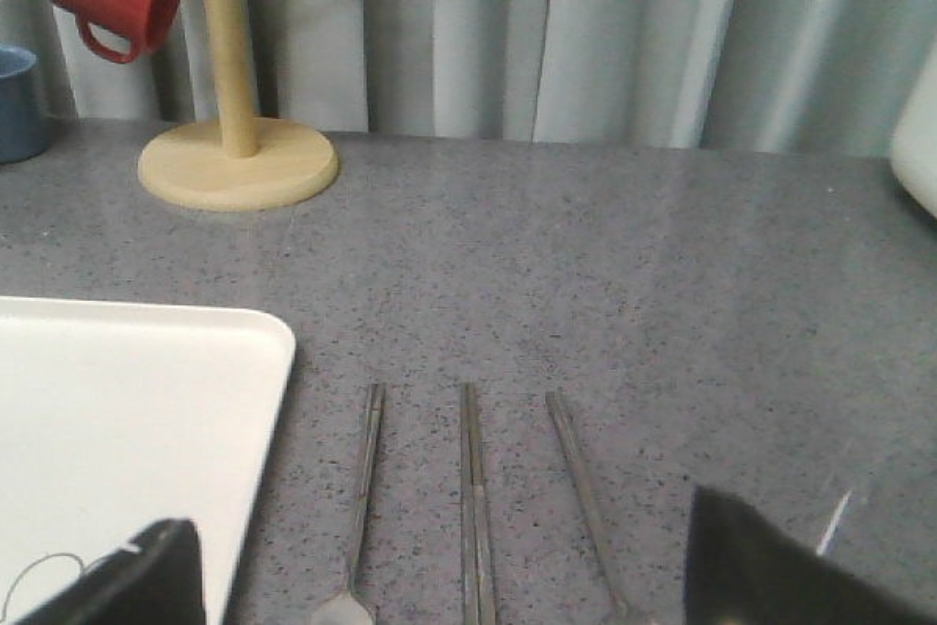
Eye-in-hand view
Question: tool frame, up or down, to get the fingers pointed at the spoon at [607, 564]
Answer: down

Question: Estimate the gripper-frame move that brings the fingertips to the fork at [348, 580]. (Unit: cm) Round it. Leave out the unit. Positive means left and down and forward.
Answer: (4, 12, 15)

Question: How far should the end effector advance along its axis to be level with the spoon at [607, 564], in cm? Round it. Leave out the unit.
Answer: 17

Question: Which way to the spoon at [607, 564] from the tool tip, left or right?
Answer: right

